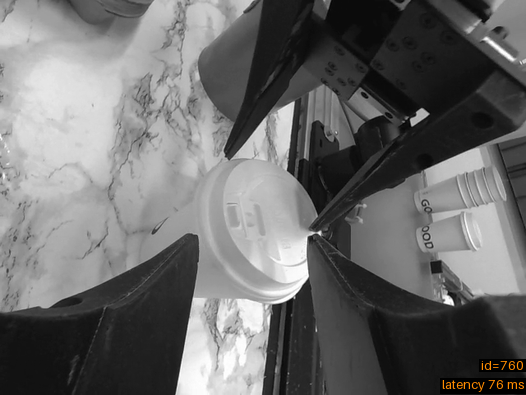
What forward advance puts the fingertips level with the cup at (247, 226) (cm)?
2.1 centimeters.
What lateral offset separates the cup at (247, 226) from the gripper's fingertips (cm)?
Left: 0.3 centimeters.
